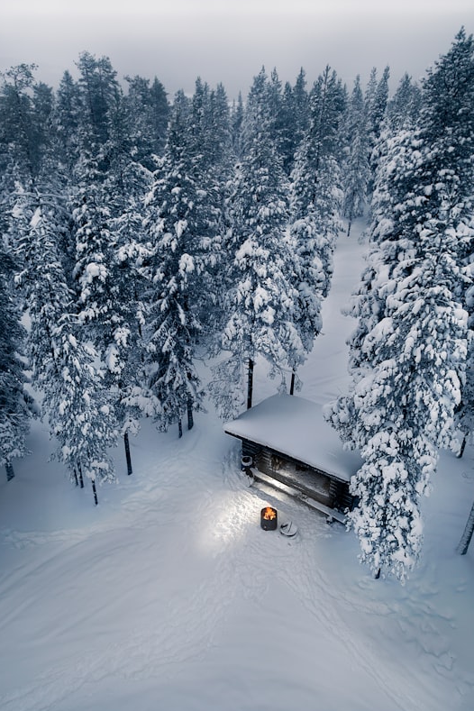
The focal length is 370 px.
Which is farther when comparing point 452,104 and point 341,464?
point 341,464

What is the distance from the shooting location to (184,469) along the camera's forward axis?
18445 millimetres

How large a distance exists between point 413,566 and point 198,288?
13.6m

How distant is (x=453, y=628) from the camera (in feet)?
36.1

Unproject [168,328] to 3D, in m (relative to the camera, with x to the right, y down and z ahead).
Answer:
(-3.23, -1.27, 17.52)

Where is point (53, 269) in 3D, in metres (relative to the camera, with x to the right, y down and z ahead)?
(-6.72, -3.13, 13.52)

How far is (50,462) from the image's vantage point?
63.3ft

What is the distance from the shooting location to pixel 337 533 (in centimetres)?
1458

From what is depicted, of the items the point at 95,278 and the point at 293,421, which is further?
the point at 293,421

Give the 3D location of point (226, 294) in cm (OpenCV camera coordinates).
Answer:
(-49, -284, 1724)

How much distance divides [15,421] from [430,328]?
1675 centimetres

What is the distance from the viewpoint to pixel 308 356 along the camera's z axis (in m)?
28.8

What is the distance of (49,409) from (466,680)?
16176 millimetres

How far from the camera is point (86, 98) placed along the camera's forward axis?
4000 centimetres

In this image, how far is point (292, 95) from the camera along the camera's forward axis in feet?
170

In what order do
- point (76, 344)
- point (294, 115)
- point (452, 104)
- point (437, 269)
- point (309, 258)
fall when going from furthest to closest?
point (294, 115), point (309, 258), point (76, 344), point (452, 104), point (437, 269)

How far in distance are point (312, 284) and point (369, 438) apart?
454 inches

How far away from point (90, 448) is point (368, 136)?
49148 mm

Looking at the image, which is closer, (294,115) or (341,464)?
(341,464)

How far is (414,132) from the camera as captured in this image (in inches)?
482

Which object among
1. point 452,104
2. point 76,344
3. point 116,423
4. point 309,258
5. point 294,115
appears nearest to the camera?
point 452,104

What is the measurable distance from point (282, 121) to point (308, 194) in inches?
1347

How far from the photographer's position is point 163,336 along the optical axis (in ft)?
57.3
